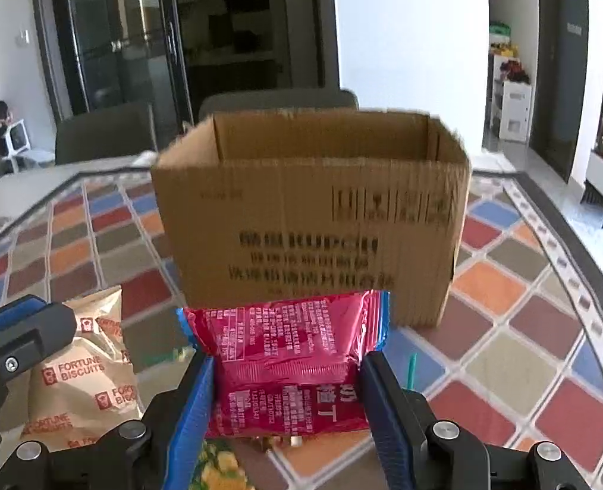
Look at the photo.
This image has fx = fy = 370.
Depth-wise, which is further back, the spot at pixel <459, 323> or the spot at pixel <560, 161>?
the spot at pixel <560, 161>
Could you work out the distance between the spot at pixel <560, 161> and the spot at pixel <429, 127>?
~3.018m
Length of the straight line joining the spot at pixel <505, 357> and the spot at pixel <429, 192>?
~0.159m
